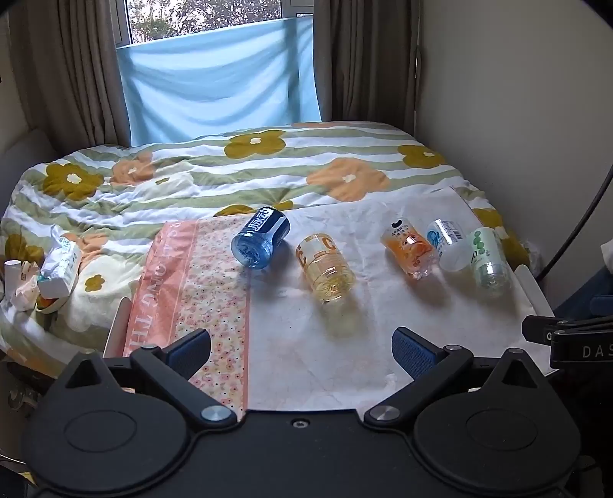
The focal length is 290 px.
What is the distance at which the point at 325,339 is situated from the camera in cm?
35.5

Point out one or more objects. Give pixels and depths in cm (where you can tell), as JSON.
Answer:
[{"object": "blue cup", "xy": [261, 238], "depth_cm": 40.7}, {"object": "white cloth", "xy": [307, 345], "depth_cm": 35.0}, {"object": "clear white cup", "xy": [448, 243]}, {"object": "green cup", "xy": [489, 257], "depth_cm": 36.2}, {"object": "wall", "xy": [517, 115], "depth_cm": 68.8}, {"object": "flowered duvet", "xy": [230, 172], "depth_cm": 100.4}]

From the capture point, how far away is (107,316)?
1.930 feet

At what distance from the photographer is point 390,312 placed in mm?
378

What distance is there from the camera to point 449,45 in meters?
0.868

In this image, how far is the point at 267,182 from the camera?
0.947 m

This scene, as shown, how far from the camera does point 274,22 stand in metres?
1.106

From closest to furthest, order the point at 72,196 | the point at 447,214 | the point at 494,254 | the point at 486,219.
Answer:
the point at 494,254, the point at 447,214, the point at 486,219, the point at 72,196

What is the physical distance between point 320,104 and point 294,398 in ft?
5.089

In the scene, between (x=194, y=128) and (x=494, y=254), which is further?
(x=194, y=128)

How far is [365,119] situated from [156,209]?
3.961ft

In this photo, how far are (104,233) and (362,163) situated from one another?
97.8 cm

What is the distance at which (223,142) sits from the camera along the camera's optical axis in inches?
45.78

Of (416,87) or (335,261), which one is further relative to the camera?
(416,87)

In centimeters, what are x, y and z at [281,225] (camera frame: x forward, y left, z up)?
(44.0, 3.1, 6.2)

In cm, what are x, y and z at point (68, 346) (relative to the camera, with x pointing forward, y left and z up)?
(56.1, 63.3, -21.9)

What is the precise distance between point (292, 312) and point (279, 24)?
5.060 ft

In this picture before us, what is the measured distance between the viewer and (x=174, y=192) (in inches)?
37.36
